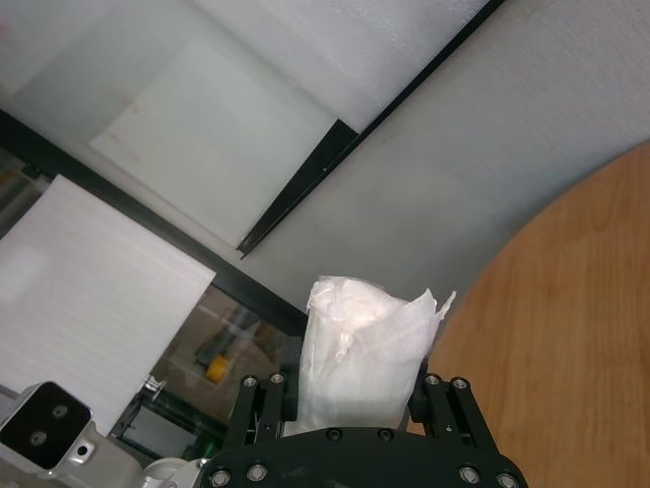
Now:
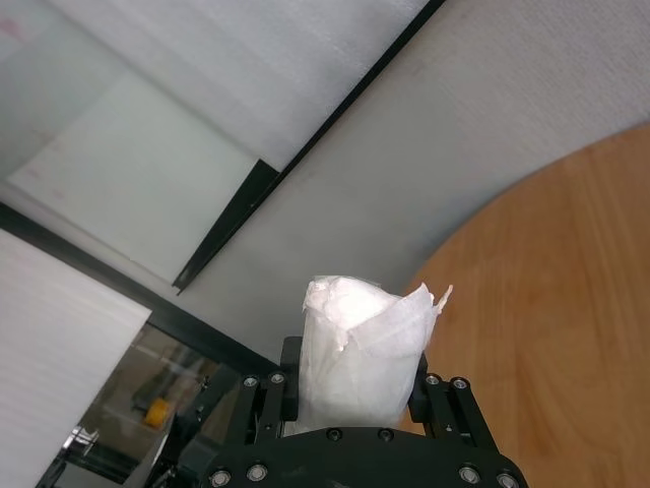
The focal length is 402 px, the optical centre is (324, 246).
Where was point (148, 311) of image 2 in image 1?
[213, 273]
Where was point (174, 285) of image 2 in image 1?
[238, 249]
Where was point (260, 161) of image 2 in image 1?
[339, 121]
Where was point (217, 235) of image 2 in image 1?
[286, 200]
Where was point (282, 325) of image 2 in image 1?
hidden
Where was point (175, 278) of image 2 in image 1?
[239, 242]
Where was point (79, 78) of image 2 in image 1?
[160, 38]
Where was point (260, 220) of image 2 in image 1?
[331, 185]
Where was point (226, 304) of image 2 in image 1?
[288, 270]
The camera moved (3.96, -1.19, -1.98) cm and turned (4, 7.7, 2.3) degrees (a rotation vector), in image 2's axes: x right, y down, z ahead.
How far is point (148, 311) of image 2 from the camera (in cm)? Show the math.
Same point in image 1: (213, 273)
Lens distortion: small
Without the rotation = (213, 273) rotated by (-4, -7.7, -2.3) degrees = (153, 309)
Shift in x = 153 - 148 = 5 px, too small to triangulate
Estimated depth ~ 216.1 cm
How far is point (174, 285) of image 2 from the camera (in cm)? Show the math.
Same point in image 1: (238, 249)
Lens distortion: small
Without the rotation = (238, 249) rotated by (-4, -7.7, -2.3) degrees = (180, 283)
Shift in x = 180 - 174 = 6 px, too small to triangulate
Estimated depth ~ 189.5 cm
